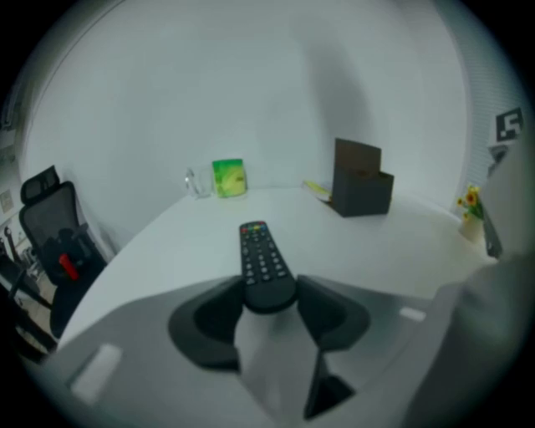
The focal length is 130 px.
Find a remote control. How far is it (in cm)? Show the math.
Pixel: (264, 264)
Edge pixels: (242, 269), (286, 265)
Apparent size = sqrt((286 - 242)^2 + (269 - 265)^2) = 44 px
Actual size: about 4.1 cm
Distance from the camera = focal length * actual size / apparent size = 130 * 4.1 / 44 = 12.1 cm
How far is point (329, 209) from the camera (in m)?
0.284
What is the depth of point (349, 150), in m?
0.246
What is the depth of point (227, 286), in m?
0.075
